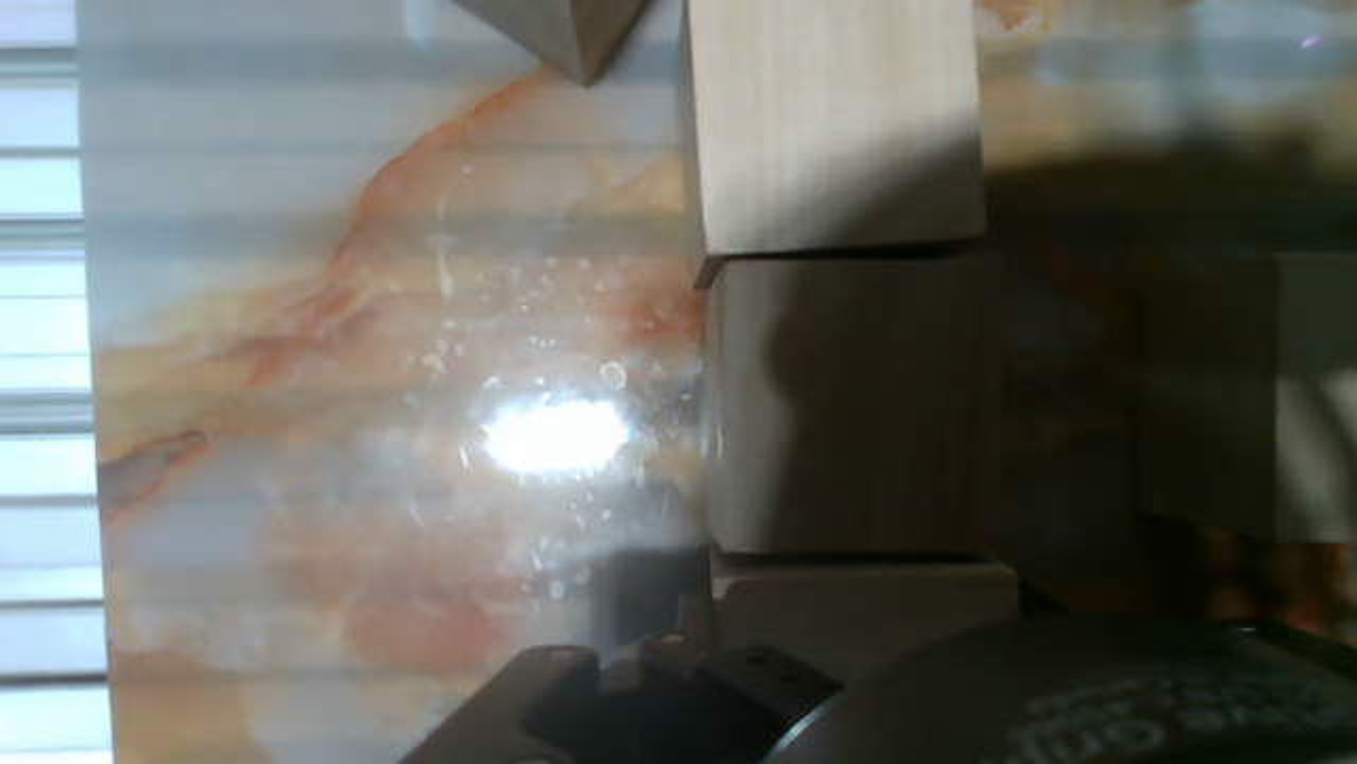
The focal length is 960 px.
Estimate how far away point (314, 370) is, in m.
0.25
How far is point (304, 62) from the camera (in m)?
0.25
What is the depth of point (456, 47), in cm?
25.4
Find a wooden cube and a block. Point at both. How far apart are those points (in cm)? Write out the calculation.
Wooden cube: pixel (855, 363), depth ≈ 19.7 cm
Block: pixel (1252, 336), depth ≈ 21.0 cm
Offset across the image ≈ 8.8 cm
Depth offset = 21.0 − 19.7 = 1.3 cm
Total distance = √(offset across the image² + depth offset²) = √(8.8² + 1.3²) = 8.9 cm
